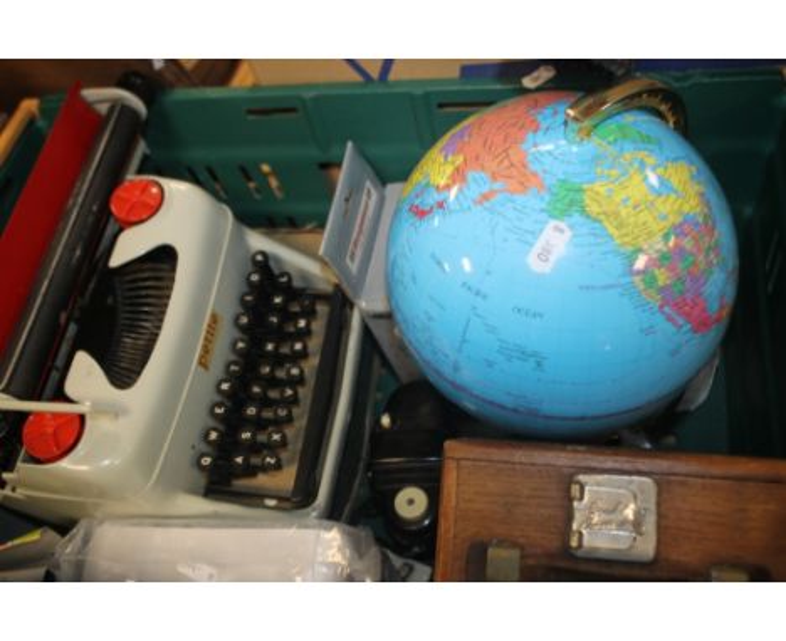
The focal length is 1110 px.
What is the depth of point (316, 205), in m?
1.153
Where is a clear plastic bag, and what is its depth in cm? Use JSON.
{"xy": [215, 552], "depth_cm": 89.1}
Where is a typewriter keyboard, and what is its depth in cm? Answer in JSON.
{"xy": [274, 393], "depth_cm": 100.0}
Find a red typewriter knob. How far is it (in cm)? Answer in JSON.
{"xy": [51, 435], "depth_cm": 88.1}
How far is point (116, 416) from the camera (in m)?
0.889
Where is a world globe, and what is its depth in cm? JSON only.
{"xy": [561, 265], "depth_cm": 73.3}
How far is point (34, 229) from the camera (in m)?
0.954
